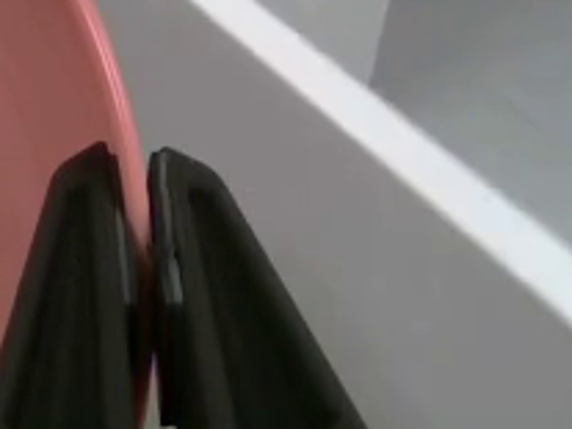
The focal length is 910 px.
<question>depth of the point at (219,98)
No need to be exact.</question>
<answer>Approx. 11 inches</answer>
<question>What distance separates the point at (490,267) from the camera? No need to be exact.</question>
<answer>Approx. 8 inches</answer>
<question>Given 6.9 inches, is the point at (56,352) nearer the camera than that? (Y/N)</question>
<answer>Y</answer>
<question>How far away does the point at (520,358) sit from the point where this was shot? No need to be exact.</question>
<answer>Approx. 8 inches</answer>
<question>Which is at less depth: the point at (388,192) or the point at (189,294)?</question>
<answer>The point at (189,294)</answer>
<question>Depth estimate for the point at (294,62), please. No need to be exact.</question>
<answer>Approx. 10 inches</answer>
